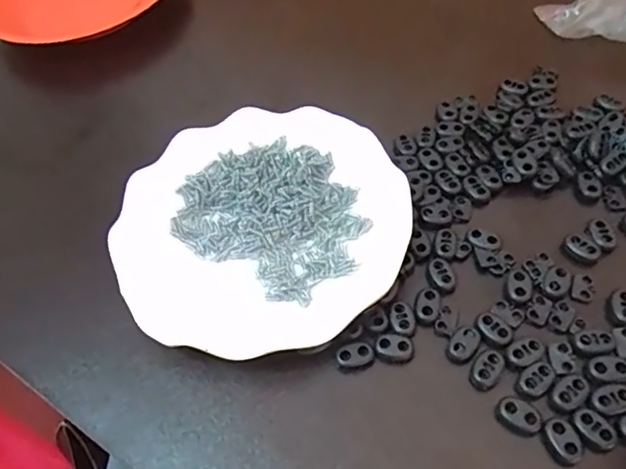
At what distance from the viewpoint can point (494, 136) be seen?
372 mm

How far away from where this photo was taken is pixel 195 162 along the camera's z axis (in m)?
0.366

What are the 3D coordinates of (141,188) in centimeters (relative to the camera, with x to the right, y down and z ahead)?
(-11.4, -3.1, 35.3)

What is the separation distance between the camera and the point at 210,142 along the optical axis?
1.212 feet

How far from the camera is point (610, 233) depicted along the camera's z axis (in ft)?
1.042

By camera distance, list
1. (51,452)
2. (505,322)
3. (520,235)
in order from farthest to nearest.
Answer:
(51,452) → (520,235) → (505,322)

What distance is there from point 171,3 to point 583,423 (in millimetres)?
468

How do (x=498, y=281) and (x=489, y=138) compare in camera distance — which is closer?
(x=498, y=281)

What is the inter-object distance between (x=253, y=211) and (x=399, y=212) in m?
0.095

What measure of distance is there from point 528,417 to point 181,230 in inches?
9.10

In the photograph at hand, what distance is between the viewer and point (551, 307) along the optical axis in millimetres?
299

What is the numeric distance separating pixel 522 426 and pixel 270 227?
0.600 ft

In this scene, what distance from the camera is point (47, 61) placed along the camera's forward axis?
0.477m

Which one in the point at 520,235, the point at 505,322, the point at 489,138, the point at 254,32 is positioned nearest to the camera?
the point at 505,322

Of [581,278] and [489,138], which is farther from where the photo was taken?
[489,138]

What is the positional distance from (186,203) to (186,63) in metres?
0.230

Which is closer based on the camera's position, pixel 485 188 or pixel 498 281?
pixel 498 281

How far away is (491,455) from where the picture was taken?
10.76 inches

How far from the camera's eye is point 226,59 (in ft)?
1.796

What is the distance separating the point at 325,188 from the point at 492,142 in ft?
0.399

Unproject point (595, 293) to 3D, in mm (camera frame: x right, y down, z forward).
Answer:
(162, 34, 305)

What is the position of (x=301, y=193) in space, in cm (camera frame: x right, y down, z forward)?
(-0.8, -2.7, 35.1)

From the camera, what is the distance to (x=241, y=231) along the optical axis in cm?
34.4
